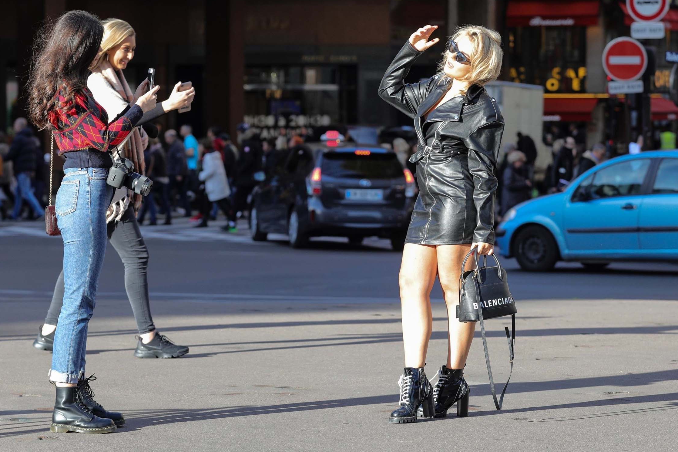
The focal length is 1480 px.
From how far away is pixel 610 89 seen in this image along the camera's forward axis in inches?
830

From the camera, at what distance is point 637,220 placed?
54.6ft

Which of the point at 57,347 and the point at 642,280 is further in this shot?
the point at 642,280

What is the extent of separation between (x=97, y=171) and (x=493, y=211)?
1800 millimetres

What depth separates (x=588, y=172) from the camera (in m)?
17.4

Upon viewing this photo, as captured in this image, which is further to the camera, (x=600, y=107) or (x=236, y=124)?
(x=600, y=107)

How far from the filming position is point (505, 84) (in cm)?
3546

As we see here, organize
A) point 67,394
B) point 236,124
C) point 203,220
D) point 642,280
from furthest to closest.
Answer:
point 236,124 → point 203,220 → point 642,280 → point 67,394

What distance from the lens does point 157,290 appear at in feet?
47.0

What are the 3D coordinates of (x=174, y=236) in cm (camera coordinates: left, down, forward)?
(258, 17, 2335)

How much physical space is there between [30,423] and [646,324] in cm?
545

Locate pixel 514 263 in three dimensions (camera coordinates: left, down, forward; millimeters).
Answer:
(-2279, 487, 19308)

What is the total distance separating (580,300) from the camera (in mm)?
12921

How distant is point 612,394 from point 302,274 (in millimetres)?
8865

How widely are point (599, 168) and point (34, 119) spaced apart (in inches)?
452

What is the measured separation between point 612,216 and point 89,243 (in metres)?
11.2

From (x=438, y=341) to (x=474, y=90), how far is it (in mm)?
3434

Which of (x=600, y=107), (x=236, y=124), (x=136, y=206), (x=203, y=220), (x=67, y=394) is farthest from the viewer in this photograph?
(x=600, y=107)

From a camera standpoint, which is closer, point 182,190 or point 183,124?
point 182,190

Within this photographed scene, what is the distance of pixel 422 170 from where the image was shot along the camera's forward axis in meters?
6.95

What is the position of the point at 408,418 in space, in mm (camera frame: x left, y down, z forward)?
(-317, 873, 6745)

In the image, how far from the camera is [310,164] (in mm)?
20975

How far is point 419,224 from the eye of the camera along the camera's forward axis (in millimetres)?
6881
